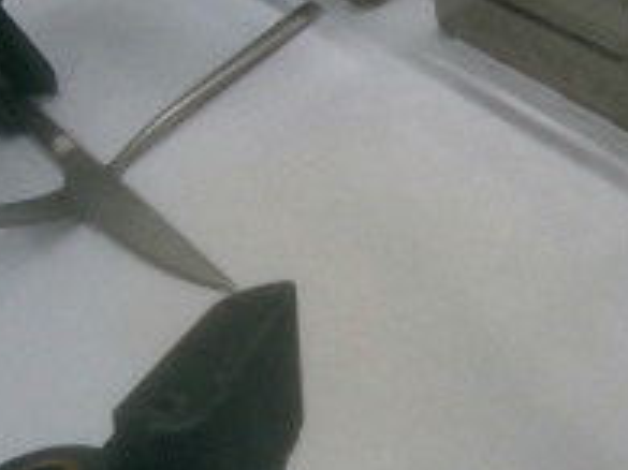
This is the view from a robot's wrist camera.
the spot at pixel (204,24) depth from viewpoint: 37.8 cm
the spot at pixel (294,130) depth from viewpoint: 30.3 cm
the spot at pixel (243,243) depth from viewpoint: 26.6 cm
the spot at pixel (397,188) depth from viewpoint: 26.4 cm
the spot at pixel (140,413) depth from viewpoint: 7.0 cm
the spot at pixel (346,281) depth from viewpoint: 24.0 cm
